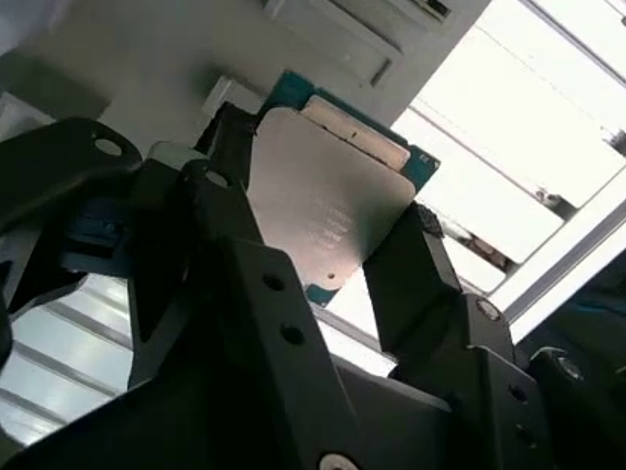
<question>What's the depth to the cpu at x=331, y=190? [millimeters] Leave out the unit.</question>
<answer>149</answer>
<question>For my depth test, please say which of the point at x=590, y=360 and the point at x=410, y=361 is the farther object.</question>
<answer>point at x=590, y=360</answer>
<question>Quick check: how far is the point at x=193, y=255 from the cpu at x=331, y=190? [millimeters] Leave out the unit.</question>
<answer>60</answer>
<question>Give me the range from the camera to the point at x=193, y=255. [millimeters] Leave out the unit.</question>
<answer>96</answer>
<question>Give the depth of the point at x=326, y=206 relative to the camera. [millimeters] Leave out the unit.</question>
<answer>151</answer>
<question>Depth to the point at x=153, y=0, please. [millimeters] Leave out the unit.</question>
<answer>234</answer>
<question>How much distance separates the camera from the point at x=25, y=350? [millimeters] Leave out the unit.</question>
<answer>334</answer>
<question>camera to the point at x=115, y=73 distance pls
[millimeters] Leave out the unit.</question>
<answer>248</answer>
